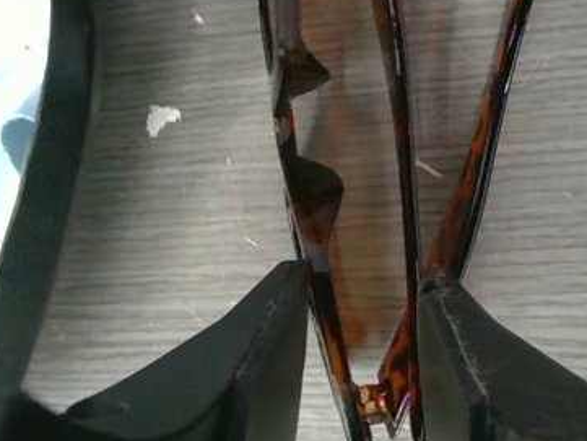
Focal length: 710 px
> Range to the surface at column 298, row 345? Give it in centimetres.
Its depth is about 12.6 cm.
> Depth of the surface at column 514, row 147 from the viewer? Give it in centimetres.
The camera is 15.0 cm from the surface at column 514, row 147.
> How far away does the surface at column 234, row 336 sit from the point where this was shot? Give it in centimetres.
Estimated at 10.4 cm.
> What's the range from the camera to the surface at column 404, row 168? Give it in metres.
0.157 m.
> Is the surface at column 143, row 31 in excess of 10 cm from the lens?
yes
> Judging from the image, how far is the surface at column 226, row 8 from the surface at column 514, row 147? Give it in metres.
Straight line: 0.071 m.
